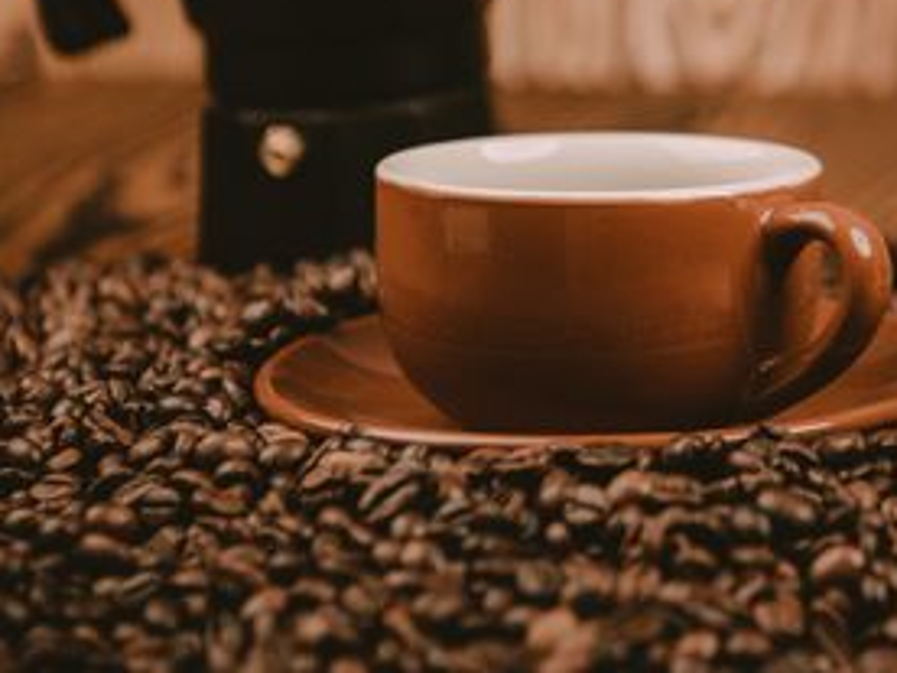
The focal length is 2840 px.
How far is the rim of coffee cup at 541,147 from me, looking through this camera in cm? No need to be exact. 65
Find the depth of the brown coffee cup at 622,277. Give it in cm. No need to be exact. 57
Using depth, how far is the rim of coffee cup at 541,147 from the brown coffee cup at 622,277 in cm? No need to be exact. 8
